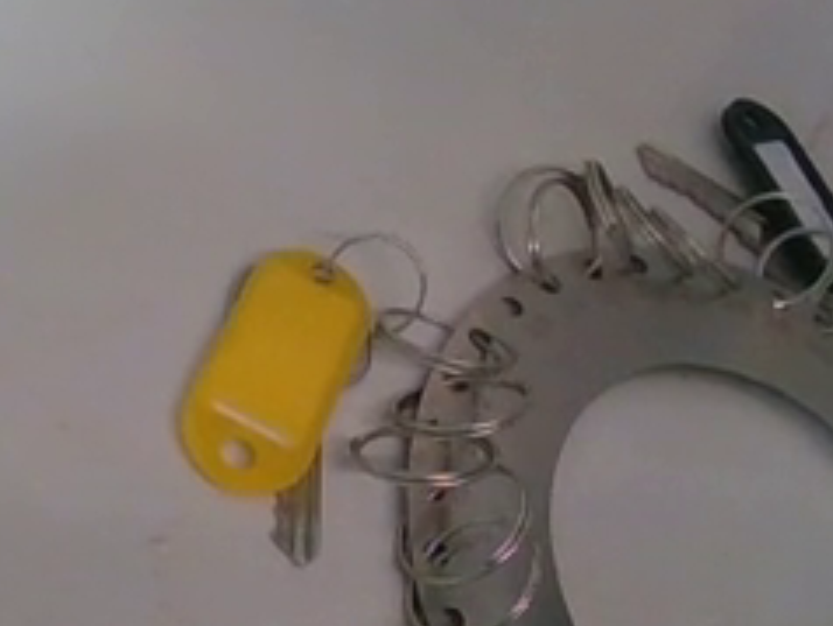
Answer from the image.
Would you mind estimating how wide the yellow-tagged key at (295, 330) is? 0.8 inches.
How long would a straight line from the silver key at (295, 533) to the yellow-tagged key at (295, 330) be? 1.3 inches.
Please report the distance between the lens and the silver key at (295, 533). 8.5 inches.
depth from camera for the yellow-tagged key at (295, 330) 8.8 inches.
